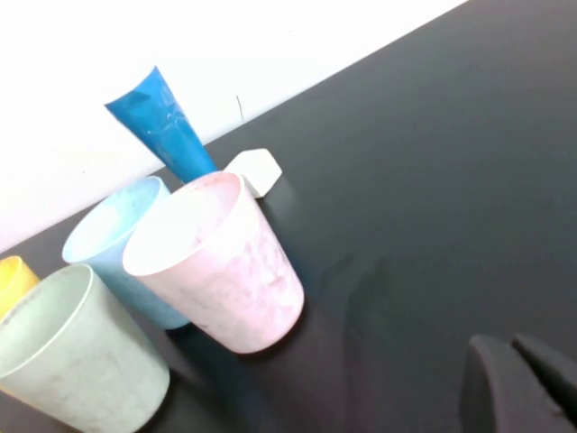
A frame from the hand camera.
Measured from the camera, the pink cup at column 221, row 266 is 22.9 centimeters away.
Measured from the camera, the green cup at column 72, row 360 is 23.5 centimeters away.
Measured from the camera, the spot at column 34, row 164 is 53.6 centimeters away.
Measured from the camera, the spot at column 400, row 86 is 38.1 centimeters away.
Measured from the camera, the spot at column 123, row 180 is 55.1 centimeters away.
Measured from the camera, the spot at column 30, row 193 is 55.7 centimeters away.
